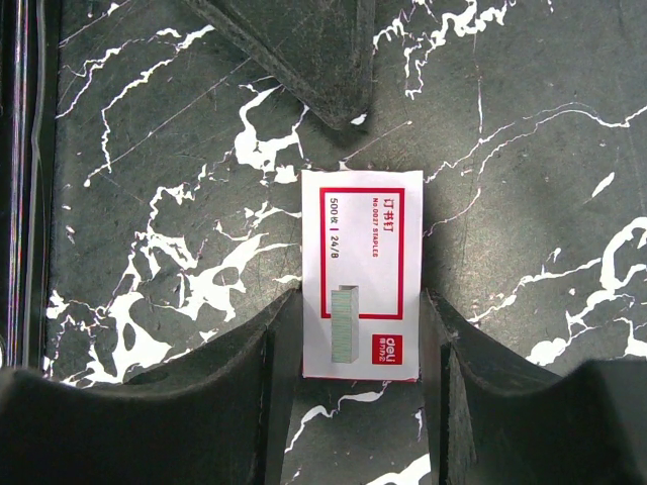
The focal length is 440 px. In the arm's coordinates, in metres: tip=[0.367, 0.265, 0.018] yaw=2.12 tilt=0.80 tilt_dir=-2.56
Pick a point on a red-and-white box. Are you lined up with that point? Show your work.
Red-and-white box: at (362, 206)
Spot straight below the gripper: (359, 298)
Gap right in the image ≈ 0.002 m
Gap up in the image ≈ 0.030 m
Image right, in the arm's axes = (cos(yaw), sin(yaw)) = (cos(2.12), sin(2.12)) = (-0.522, 0.853)
Image up, in the arm's axes = (-sin(yaw), cos(yaw)) = (-0.853, -0.522)
Move = gap right × image right + gap up × image up = 0.002 × (-0.522, 0.853) + 0.030 × (-0.853, -0.522) = (-0.027, -0.014) m
Target = tip + move = (0.367, 0.265) + (-0.027, -0.014) = (0.340, 0.251) m
Length of the move = √((-0.027)² + (-0.014)²) = 0.030 m
Lined up (within 0.02 m)? 0.030 ≥ 0.02, so no
